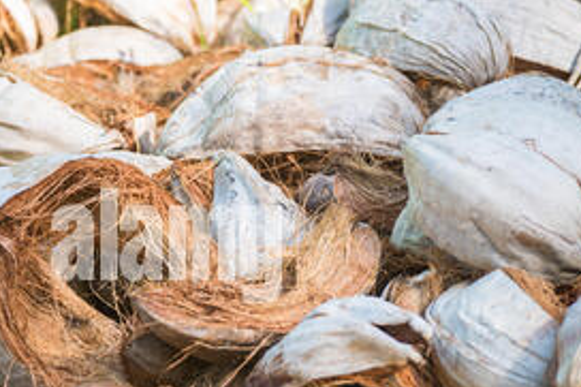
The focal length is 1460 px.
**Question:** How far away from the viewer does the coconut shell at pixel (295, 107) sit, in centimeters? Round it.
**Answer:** 122

